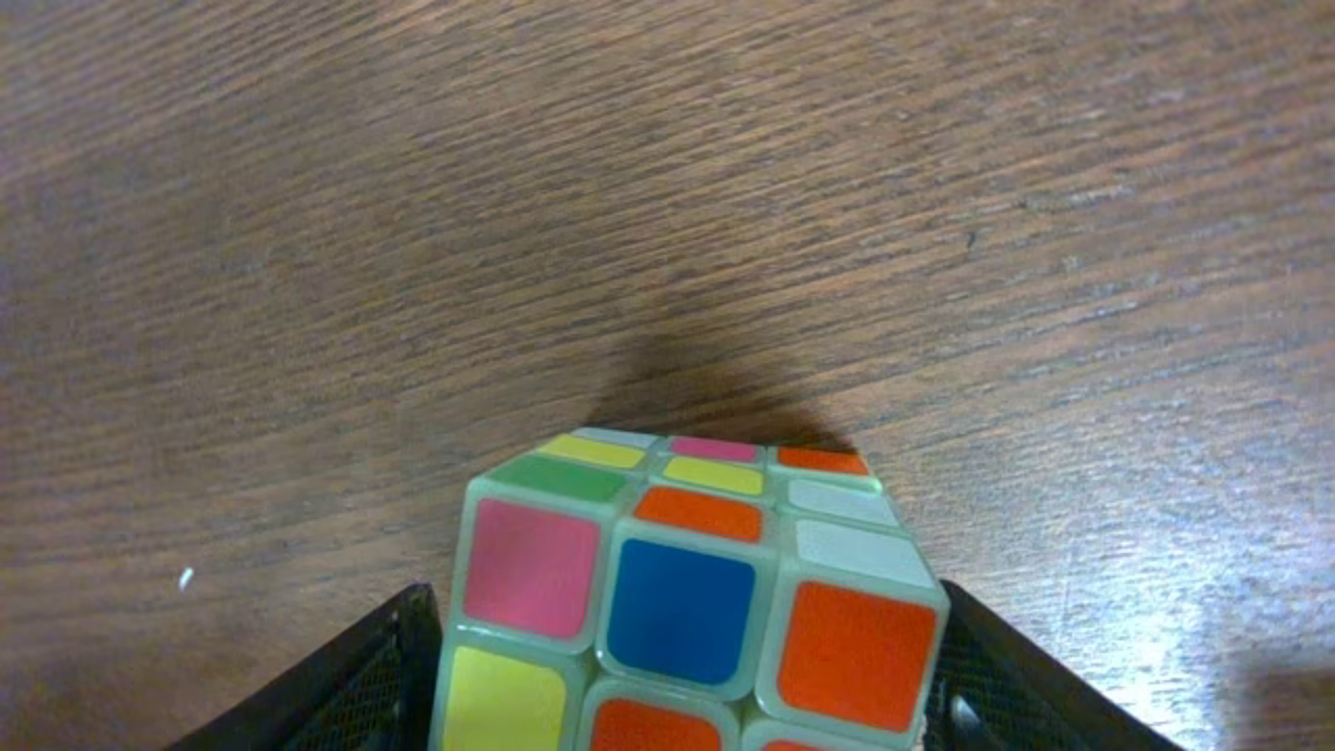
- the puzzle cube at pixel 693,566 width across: 0.7 in
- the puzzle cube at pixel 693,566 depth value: 2.9 in
